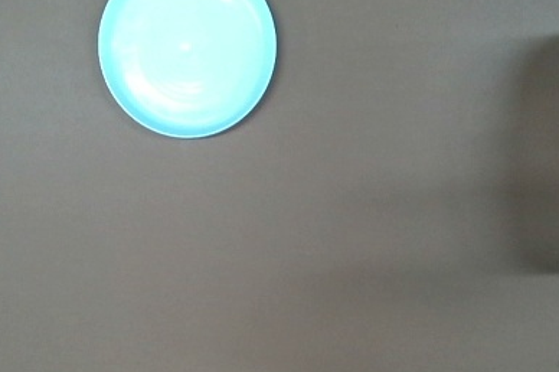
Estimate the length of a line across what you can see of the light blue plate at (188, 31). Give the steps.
Physical size: about 18.5 cm
Edges: (98, 45), (275, 45)
Size in the image = 275 - 98 = 177 px
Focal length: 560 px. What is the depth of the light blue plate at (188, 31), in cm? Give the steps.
Distance from the camera = focal length * physical size / size in the image = 560 * 18.5 / 177 = 58.5 cm
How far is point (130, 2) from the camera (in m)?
0.576
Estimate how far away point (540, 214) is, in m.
0.613
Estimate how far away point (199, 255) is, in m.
0.634
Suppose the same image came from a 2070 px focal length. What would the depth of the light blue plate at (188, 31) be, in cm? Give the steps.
Distance from the camera = focal length * physical size / size in the image = 2070 * 18.5 / 177 = 216.4 cm
